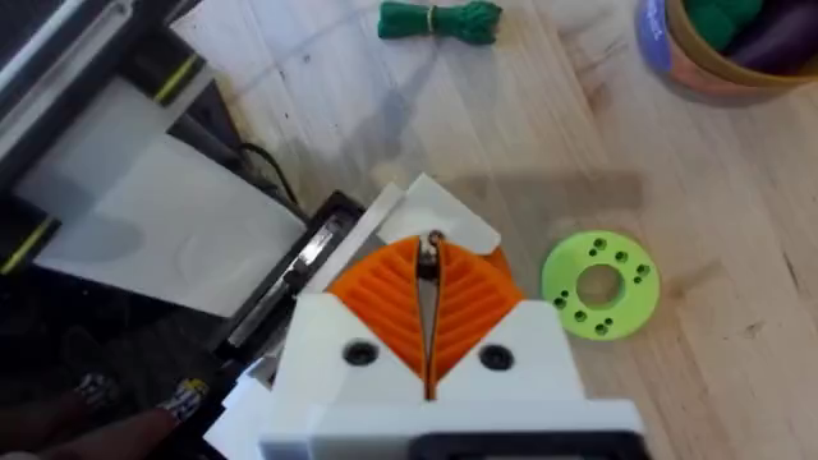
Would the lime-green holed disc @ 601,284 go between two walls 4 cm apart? No.
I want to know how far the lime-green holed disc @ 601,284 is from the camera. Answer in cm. Roughly 39 cm.
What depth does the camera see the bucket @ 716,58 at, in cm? 29 cm from the camera.
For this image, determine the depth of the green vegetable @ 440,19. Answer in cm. Maybe 38 cm.
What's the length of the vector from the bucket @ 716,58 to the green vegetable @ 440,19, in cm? Roughly 20 cm.
